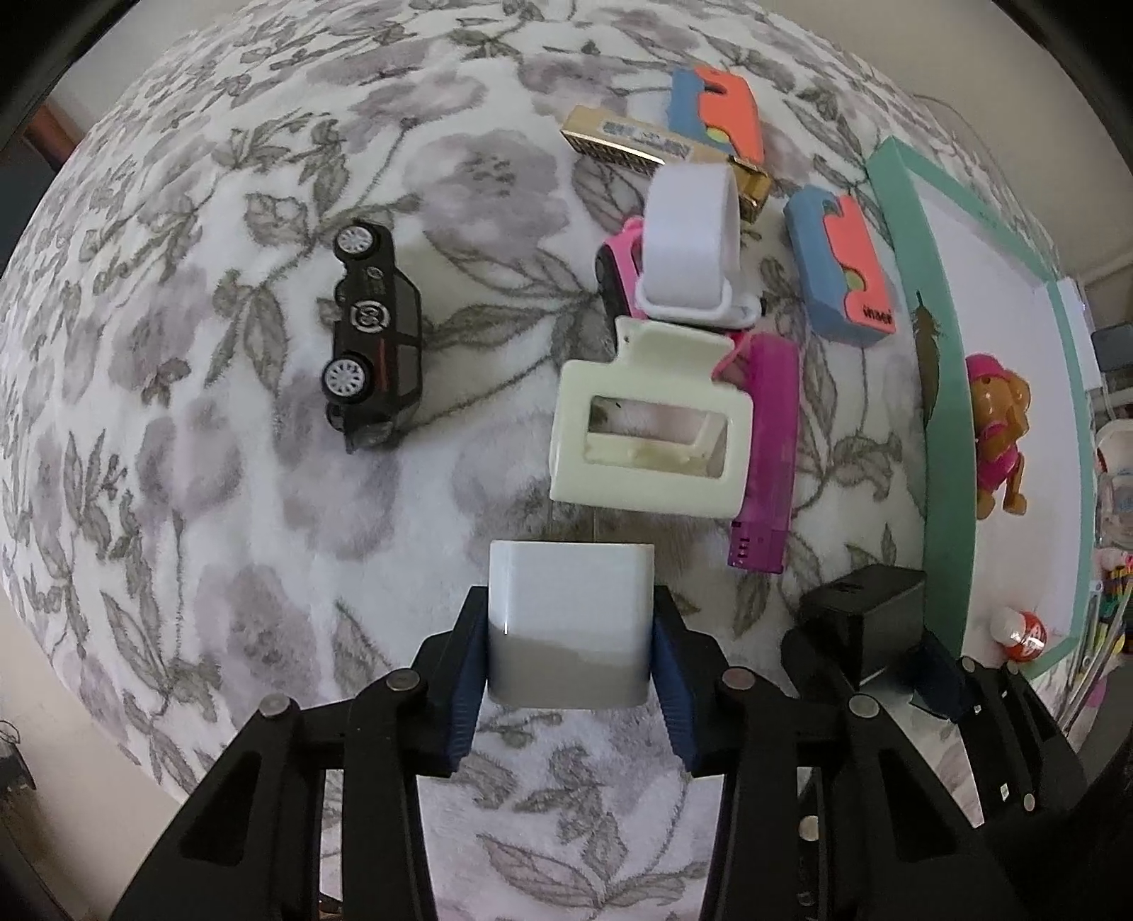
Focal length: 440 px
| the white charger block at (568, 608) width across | 4.0 cm. |
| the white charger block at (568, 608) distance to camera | 10.2 cm. |
